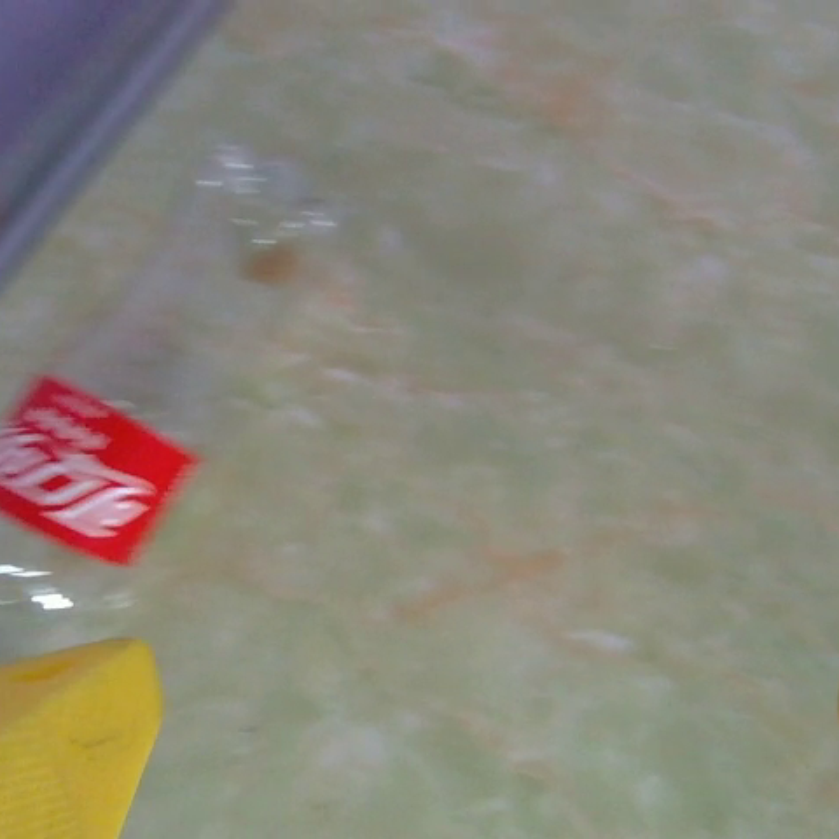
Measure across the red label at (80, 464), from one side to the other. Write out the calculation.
True size ≈ 4.5 cm
Edge pixels: (40, 532), (115, 408)
Size in pixels = √((115 - 40)² + (532 - 408)²) = 145 px
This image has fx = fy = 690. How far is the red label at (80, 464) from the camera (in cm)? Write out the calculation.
Depth = focal length × true size / size in pixels = 690 × 4.5 / 145 = 21.4 cm
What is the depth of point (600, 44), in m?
0.371
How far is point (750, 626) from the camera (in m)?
0.304
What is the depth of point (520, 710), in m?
0.281
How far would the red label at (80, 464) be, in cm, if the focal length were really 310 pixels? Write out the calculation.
Depth = focal length × true size / size in pixels = 310 × 4.5 / 145 = 9.6 cm
